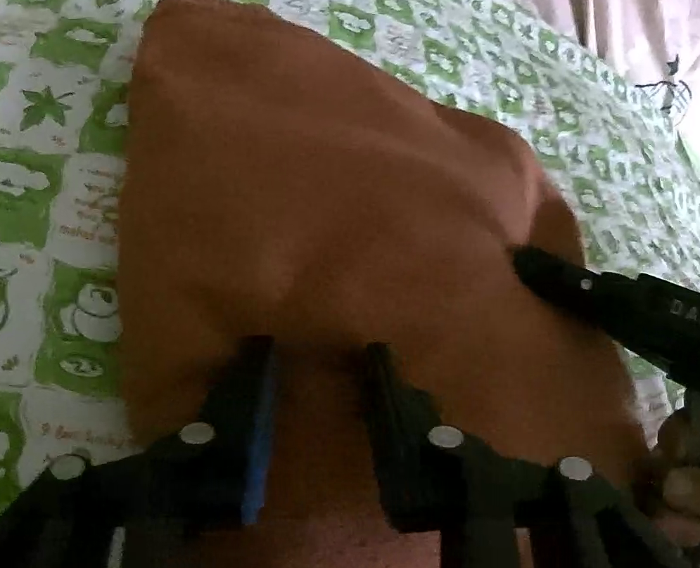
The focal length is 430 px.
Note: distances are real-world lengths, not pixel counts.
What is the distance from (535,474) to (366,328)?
2.87 inches

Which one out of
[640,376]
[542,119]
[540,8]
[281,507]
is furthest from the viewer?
[540,8]

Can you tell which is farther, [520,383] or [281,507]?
[520,383]

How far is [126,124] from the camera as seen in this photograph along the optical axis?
0.16 m

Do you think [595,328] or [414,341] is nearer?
[414,341]

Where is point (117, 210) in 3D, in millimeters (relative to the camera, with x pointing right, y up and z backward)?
(-86, 26, -142)

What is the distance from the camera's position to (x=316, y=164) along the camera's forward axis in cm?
15.2

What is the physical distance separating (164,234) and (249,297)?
1.35 inches

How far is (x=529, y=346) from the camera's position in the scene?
164 millimetres

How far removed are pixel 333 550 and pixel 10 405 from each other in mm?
102

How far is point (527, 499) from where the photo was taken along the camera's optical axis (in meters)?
0.07

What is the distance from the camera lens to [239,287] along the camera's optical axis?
125 millimetres

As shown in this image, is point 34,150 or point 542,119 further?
point 542,119

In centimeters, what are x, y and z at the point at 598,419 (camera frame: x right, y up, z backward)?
(11.0, -6.2, -16.3)

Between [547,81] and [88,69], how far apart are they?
0.43 metres

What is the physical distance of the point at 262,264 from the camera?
5.10 inches

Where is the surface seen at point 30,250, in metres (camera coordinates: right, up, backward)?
(-0.109, 0.009, -0.119)

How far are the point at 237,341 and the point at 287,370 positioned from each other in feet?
0.06

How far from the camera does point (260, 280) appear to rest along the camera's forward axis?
0.419 feet

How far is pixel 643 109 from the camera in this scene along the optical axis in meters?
0.55

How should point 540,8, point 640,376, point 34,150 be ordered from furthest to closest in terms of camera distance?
point 540,8, point 640,376, point 34,150

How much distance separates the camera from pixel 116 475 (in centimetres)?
6.7

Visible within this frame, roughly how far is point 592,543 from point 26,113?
0.23 metres
